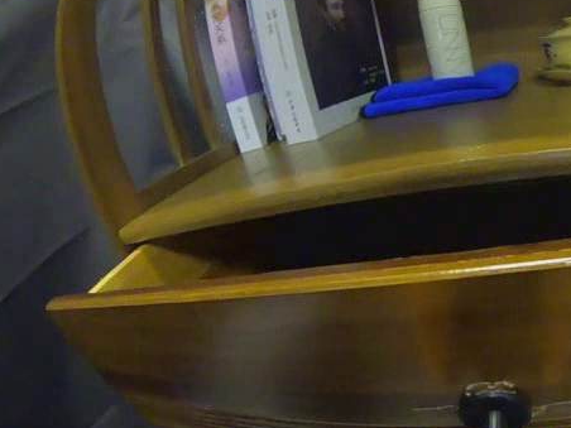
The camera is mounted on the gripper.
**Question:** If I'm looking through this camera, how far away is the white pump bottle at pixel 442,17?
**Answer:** About 0.355 metres from the camera.

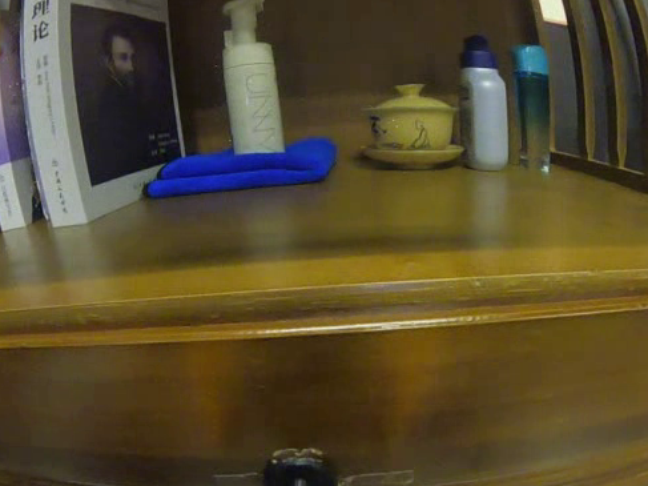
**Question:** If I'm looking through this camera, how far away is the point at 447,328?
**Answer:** About 0.119 metres from the camera.

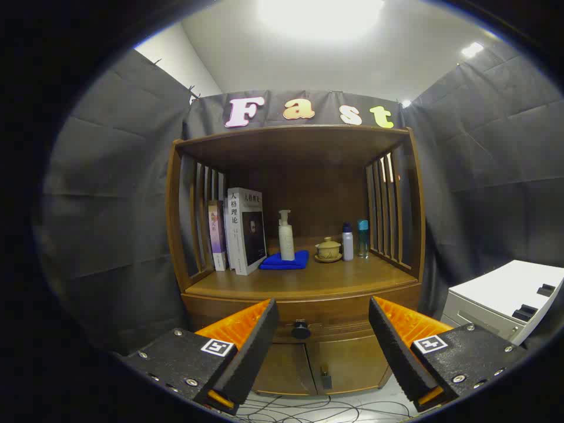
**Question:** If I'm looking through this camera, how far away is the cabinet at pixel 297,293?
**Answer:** About 0.363 metres from the camera.

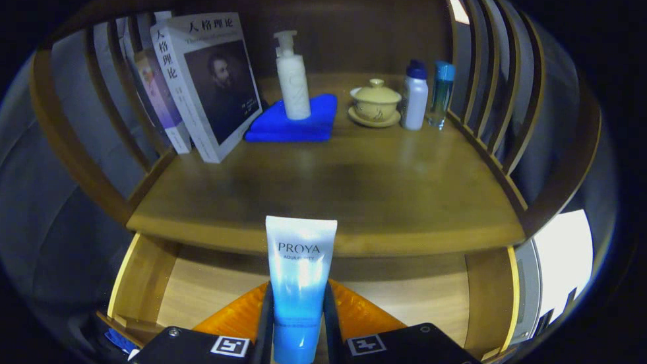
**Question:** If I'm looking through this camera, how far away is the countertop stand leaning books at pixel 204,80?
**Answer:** About 0.226 metres from the camera.

